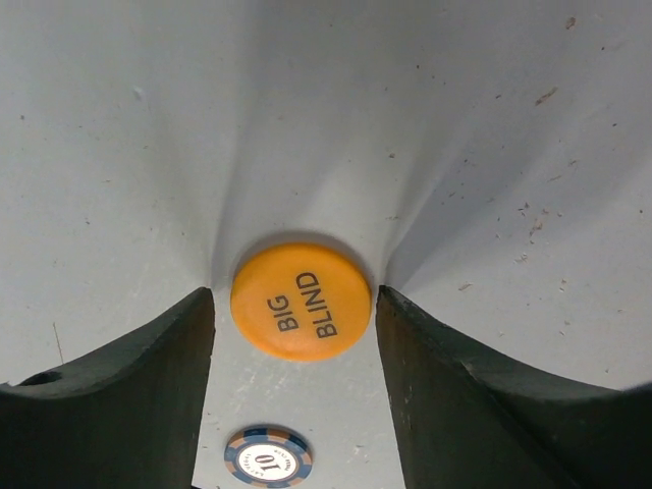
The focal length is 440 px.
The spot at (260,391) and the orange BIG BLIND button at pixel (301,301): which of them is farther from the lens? The spot at (260,391)
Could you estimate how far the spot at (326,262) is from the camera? Approximately 14.1 cm
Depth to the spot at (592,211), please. Approximately 13.6 cm
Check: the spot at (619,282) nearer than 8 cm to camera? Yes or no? No
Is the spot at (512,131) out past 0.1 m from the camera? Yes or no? Yes
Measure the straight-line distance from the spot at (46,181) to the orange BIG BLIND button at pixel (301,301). Approximately 9.0 cm
